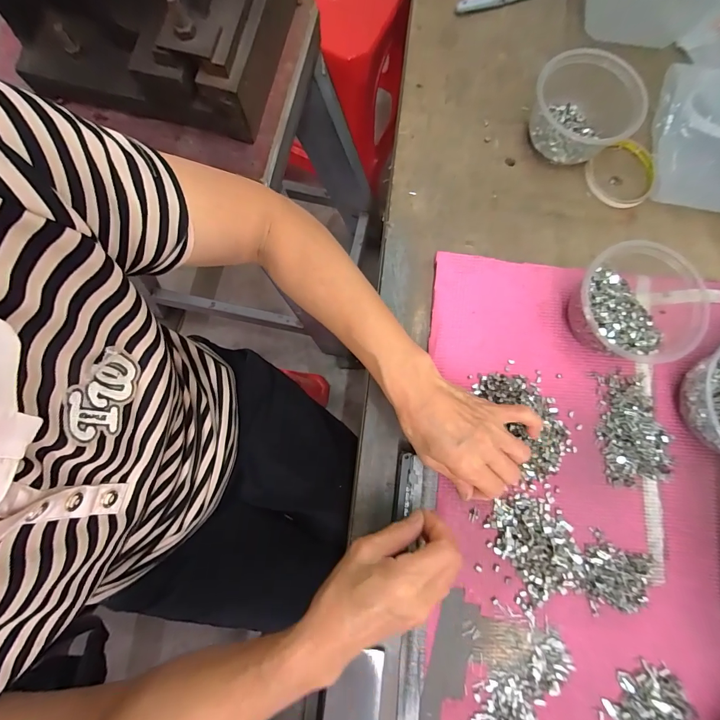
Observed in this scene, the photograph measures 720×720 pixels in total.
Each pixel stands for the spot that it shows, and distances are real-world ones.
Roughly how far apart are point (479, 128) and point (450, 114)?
0.133 ft

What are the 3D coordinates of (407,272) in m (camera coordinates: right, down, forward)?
(0.054, -0.099, 0.408)

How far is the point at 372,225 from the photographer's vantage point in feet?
3.328

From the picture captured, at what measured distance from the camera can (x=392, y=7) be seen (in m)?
0.748

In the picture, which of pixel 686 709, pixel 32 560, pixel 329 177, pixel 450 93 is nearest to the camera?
pixel 32 560

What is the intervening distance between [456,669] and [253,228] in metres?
0.427

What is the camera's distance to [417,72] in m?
0.449

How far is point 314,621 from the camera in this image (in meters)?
0.261

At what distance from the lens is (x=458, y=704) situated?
0.321 m

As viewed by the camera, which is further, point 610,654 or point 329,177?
point 329,177

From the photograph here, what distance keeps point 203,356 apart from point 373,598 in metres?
0.340

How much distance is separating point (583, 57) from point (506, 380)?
0.356m

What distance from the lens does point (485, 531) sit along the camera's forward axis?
0.349 metres

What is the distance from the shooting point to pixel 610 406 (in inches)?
14.71

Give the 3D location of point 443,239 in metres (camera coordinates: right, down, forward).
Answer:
(0.096, -0.138, 0.417)

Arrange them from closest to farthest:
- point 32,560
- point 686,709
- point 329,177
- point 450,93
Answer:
point 32,560
point 686,709
point 450,93
point 329,177

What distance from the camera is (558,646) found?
33.1 centimetres

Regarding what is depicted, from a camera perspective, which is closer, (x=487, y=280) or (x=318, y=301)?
(x=318, y=301)

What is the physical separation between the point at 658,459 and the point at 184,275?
132.7cm

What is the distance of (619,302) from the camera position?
1.166ft

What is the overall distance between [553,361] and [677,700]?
31.7 cm

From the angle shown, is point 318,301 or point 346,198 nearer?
point 318,301

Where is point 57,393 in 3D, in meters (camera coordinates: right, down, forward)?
(-0.176, 0.019, 0.211)
